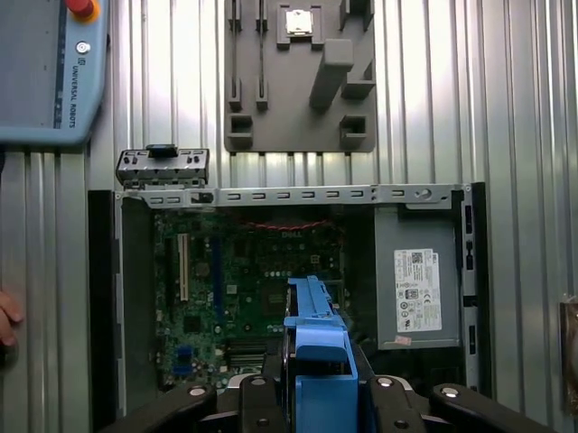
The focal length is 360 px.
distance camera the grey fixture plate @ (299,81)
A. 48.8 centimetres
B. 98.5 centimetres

A. 48.8 centimetres

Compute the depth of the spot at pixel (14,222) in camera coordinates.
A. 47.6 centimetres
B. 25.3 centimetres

A. 47.6 centimetres

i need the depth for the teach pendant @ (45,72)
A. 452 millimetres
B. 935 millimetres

A. 452 millimetres

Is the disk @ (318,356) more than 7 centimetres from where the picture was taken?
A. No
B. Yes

B. Yes

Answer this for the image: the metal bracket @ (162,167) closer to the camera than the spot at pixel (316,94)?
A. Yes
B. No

A. Yes

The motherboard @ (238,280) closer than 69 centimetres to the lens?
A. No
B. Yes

B. Yes

